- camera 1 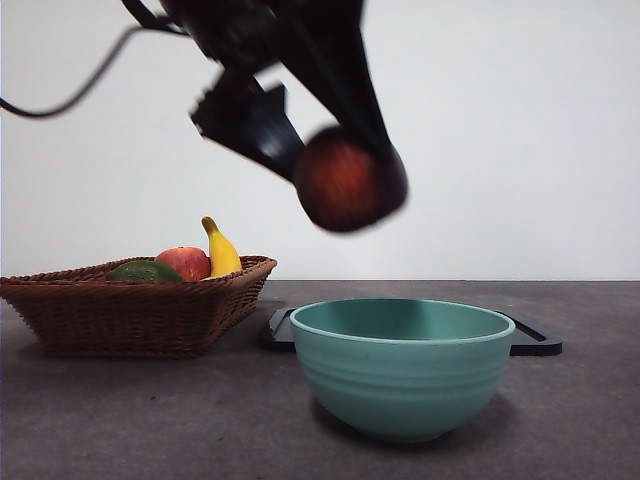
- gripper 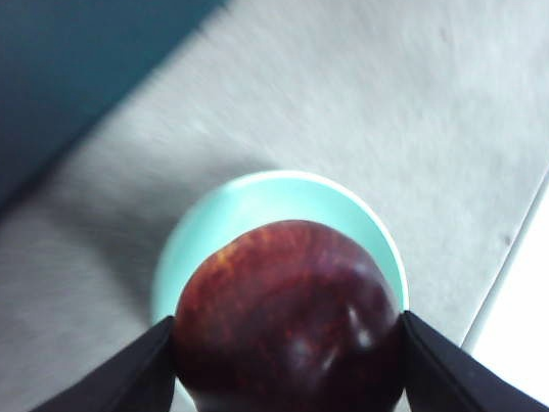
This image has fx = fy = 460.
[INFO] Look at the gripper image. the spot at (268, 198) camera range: 25 centimetres
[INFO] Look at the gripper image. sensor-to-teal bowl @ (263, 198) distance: 25 centimetres
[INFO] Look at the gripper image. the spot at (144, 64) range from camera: 28 centimetres
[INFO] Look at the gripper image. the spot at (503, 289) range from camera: 31 centimetres
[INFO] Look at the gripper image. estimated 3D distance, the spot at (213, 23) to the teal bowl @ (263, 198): 13 centimetres
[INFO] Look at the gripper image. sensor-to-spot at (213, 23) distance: 30 centimetres
